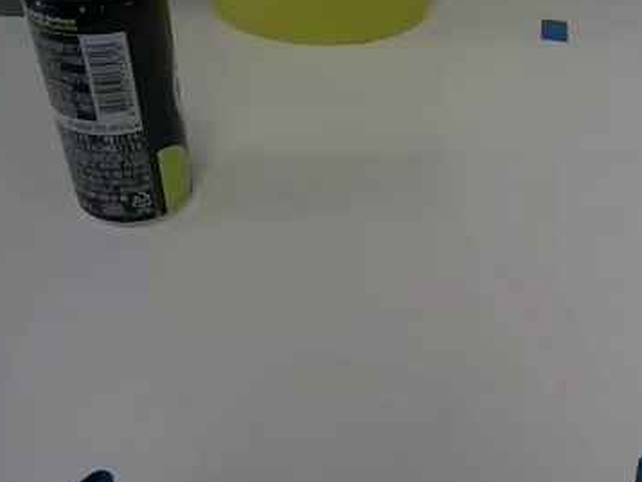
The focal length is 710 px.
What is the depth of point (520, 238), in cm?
31.8
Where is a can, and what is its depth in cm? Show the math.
Position in the image: (108, 90)
Edge pixels: (46, 95), (175, 69)
Size in pixels = √((175 − 46)² + (95 − 69)²) = 132 px
Real size ≈ 5.0 cm
Distance = focal length × real size ÷ size in pixels = 710 × 5.0 ÷ 132 = 26.9 cm
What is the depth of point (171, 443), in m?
0.227
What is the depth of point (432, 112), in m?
0.403
